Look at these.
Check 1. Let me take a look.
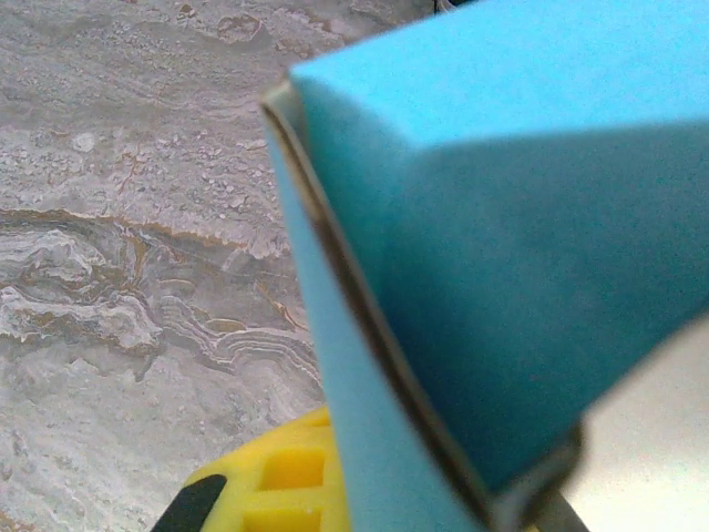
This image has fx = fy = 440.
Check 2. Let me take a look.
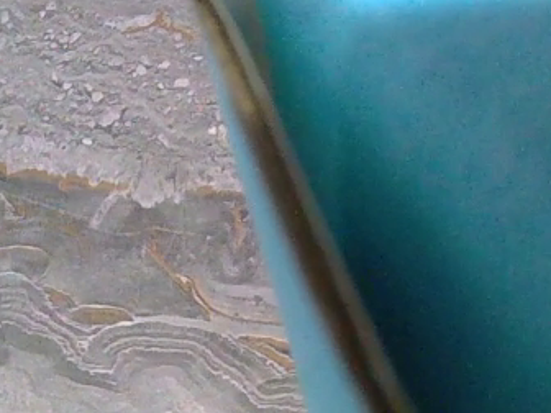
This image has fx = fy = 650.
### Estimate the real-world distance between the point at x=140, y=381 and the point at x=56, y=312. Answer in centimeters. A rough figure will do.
3

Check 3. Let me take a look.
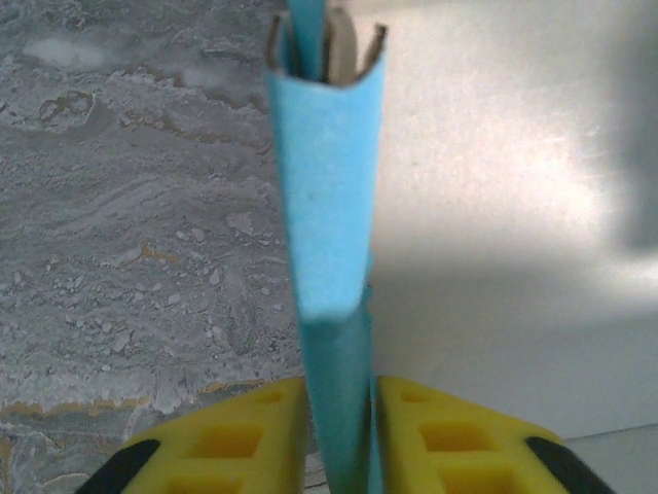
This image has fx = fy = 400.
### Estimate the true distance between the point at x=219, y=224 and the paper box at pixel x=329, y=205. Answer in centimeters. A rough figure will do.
10

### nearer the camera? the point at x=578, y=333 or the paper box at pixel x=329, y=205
paper box at pixel x=329, y=205

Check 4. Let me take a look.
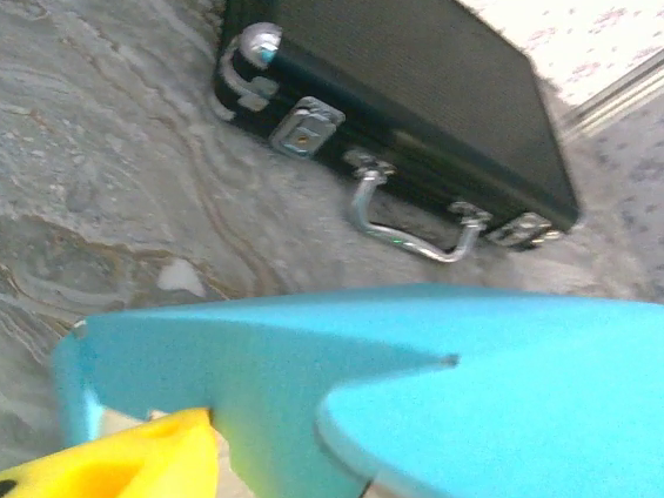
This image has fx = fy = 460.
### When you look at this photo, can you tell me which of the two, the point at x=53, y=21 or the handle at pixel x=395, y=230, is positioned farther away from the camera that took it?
handle at pixel x=395, y=230

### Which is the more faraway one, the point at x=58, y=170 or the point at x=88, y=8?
point at x=88, y=8

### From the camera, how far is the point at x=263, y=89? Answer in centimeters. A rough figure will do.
24

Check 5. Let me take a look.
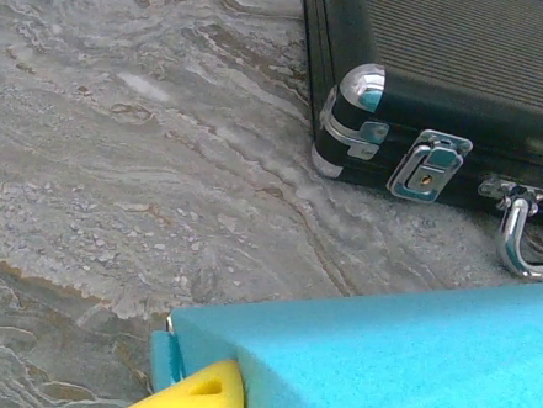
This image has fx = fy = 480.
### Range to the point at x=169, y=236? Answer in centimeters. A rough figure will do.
21

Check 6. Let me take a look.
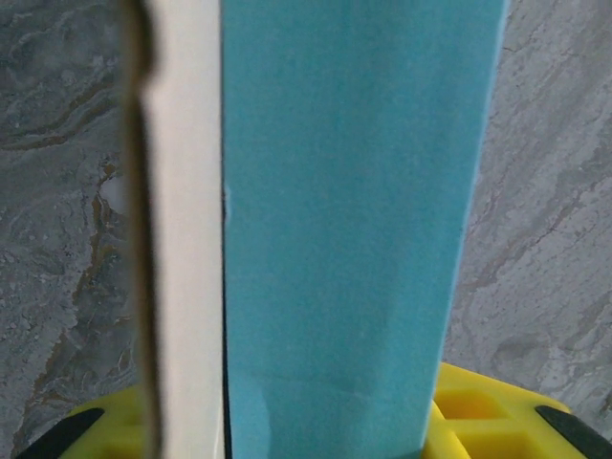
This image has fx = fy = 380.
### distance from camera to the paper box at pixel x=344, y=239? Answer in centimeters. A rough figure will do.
5

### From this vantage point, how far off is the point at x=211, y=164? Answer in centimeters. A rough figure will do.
5

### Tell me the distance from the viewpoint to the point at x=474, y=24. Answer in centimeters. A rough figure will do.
5

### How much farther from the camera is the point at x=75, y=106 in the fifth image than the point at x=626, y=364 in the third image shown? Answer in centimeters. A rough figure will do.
12

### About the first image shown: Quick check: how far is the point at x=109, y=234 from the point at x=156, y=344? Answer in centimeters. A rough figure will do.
6

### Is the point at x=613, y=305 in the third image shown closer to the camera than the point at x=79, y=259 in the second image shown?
Yes

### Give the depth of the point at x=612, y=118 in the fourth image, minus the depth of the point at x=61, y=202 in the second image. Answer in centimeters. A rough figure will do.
57

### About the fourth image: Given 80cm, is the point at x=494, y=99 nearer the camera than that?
Yes

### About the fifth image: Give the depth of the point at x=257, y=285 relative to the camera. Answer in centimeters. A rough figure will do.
21

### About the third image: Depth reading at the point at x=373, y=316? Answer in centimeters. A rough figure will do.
14

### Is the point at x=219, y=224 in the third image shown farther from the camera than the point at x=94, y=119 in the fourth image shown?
No

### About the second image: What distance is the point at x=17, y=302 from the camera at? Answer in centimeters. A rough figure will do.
19

